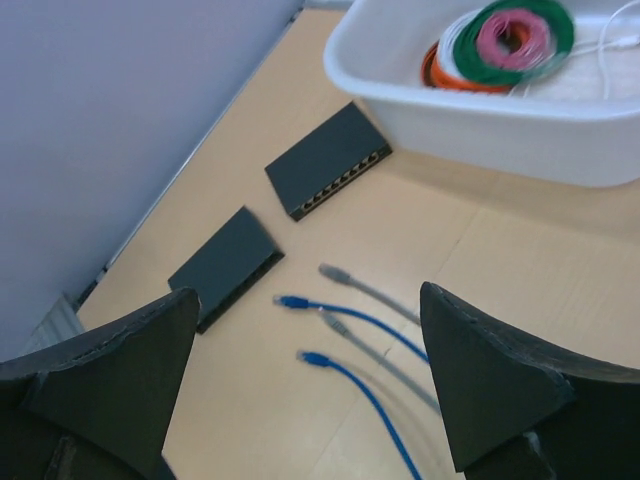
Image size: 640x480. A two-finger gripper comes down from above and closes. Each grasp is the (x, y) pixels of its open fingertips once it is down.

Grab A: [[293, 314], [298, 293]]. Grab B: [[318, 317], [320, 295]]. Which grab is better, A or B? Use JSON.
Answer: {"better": "A", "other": "misses"}

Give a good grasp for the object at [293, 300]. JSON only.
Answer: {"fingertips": [[295, 317], [299, 290]]}

